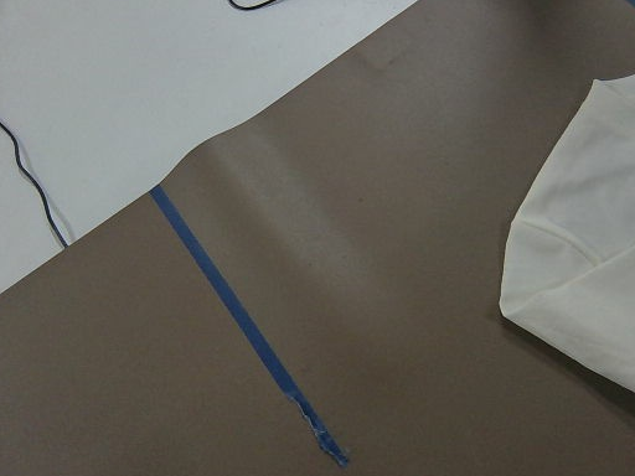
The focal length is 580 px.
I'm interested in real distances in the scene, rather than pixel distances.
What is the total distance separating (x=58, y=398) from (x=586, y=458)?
353 mm

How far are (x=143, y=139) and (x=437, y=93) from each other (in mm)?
318

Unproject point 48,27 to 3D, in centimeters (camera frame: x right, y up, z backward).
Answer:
(-31.4, 24.7, -68.4)

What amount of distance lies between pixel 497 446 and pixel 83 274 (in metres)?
0.320

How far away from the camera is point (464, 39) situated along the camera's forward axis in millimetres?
459

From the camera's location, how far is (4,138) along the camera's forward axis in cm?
64.0

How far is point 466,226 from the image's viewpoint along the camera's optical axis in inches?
16.02

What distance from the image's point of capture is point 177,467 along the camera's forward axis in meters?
0.388

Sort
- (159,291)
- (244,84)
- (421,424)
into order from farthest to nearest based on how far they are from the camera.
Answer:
1. (244,84)
2. (159,291)
3. (421,424)

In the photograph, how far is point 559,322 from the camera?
0.368 meters

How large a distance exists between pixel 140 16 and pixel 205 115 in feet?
0.544

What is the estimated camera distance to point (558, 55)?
43.9cm

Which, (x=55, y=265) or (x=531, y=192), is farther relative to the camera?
(x=55, y=265)

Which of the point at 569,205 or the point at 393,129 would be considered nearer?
the point at 569,205

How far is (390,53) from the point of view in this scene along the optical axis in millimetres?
467

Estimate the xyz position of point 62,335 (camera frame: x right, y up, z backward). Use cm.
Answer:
(-18.6, -7.1, -43.5)

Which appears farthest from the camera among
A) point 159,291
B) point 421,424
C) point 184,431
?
point 159,291

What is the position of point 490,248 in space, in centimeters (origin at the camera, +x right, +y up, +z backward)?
(12.1, -0.7, -39.9)

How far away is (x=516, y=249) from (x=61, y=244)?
43.3 centimetres

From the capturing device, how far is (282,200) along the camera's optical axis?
0.440 metres

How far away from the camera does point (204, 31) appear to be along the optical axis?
0.643 m

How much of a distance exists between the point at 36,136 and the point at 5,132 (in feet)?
0.131
